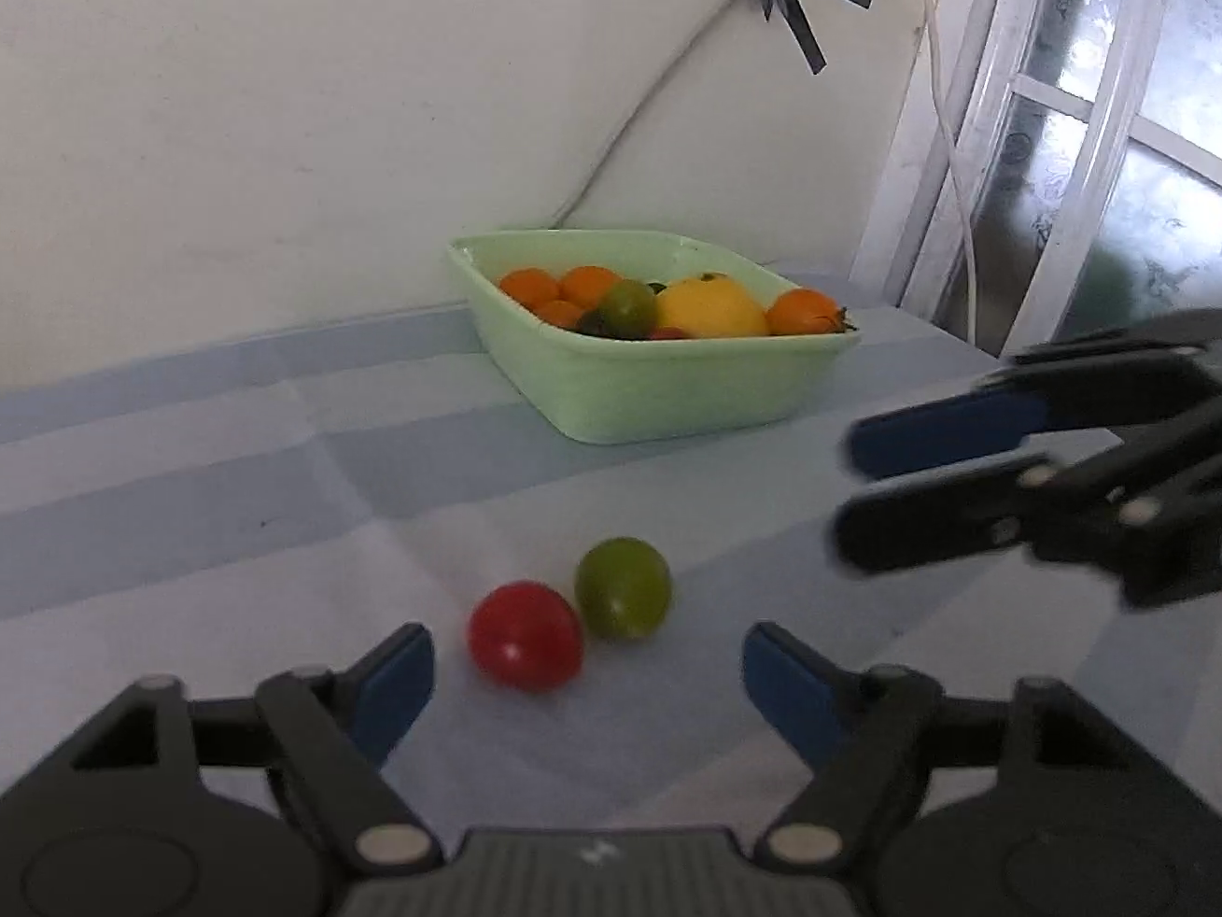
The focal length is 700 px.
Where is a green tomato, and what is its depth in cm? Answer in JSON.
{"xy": [622, 590], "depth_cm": 19.3}
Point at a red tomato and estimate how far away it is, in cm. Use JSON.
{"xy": [526, 637], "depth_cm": 17.2}
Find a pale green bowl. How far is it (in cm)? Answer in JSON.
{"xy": [676, 394], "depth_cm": 28.1}
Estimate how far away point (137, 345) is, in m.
0.298
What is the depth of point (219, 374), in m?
0.296
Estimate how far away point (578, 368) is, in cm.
25.9
